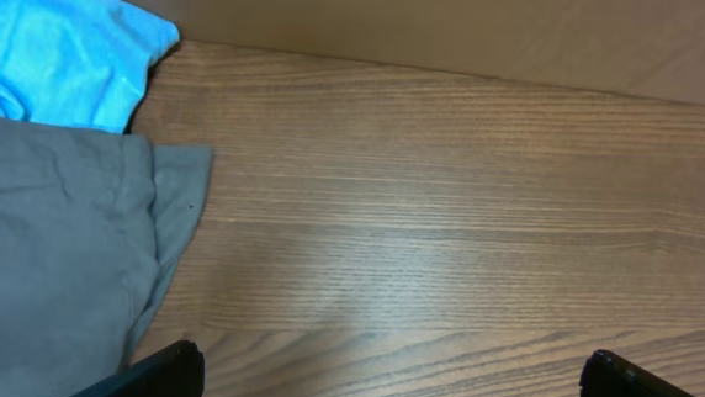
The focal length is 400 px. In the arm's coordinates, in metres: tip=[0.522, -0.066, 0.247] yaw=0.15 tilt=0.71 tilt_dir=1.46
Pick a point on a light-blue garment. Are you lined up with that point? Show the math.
Light-blue garment: at (74, 56)
Where the gripper would land if lowered vertically: (329, 329)
Error right in the picture ≈ -0.207 m
Error up in the picture ≈ 0.205 m
Picture right, in the arm's axes = (cos(yaw), sin(yaw)) = (cos(0.15), sin(0.15)) = (0.989, 0.149)
Picture up, in the arm's axes = (-sin(yaw), cos(yaw)) = (-0.149, 0.989)
Move = error right × picture right + error up × picture up = -0.207 × (0.989, 0.149) + 0.205 × (-0.149, 0.989) = (-0.235, 0.172) m
New position = tip + move = (0.522, -0.066) + (-0.235, 0.172) = (0.287, 0.106) m
Distance to move = √((-0.235)² + 0.172²) = 0.291 m
Lined up (within 0.02 m)? 0.291 ≥ 0.02, so no
